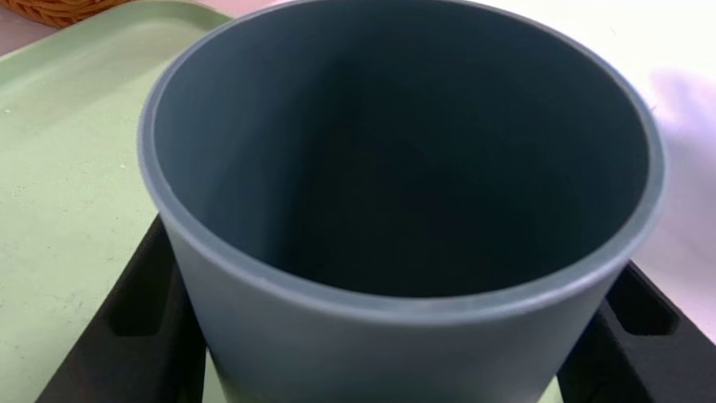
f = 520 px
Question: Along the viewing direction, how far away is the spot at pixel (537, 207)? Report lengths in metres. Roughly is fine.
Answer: approx. 0.10 m

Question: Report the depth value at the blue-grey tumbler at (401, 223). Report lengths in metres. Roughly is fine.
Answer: approx. 0.13 m

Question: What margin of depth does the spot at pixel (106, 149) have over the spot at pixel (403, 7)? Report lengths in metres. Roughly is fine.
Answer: approx. 0.11 m

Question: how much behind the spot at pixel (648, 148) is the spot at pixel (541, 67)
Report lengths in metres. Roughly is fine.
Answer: approx. 0.02 m

